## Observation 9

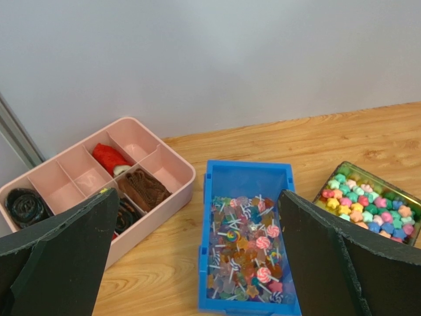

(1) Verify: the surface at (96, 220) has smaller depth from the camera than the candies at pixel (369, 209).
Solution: yes
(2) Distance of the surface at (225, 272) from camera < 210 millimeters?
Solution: no
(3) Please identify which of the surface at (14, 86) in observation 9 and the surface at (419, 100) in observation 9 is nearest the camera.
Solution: surface at (14, 86) in observation 9
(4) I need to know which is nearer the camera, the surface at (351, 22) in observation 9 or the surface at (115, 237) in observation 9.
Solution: surface at (115, 237) in observation 9
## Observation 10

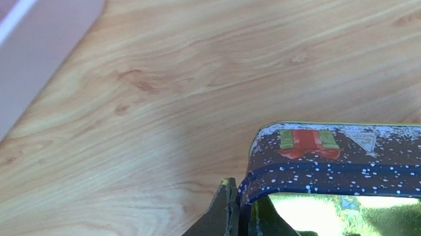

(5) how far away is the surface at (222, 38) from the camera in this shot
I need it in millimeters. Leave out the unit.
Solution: 243
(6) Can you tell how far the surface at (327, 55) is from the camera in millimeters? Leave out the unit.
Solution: 242
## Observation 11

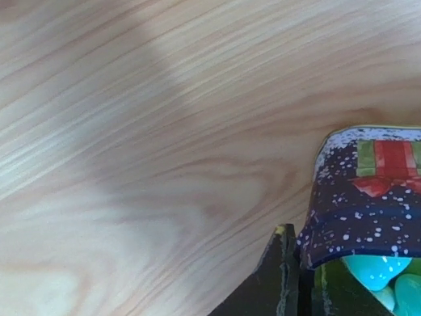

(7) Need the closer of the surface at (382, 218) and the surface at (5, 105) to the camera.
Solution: surface at (382, 218)
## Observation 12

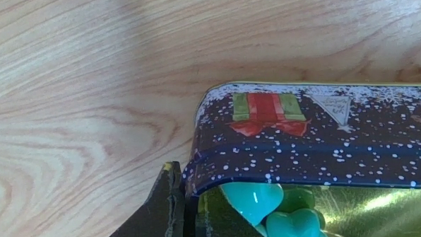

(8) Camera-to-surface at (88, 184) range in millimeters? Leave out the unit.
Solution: 174
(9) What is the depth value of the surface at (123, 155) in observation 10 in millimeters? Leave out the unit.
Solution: 242
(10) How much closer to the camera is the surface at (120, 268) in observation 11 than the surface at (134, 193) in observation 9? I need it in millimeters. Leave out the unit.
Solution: 347
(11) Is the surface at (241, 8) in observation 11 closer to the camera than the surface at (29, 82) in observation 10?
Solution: yes
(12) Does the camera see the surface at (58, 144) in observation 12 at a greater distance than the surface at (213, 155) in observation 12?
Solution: yes
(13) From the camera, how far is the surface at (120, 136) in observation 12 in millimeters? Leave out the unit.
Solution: 165
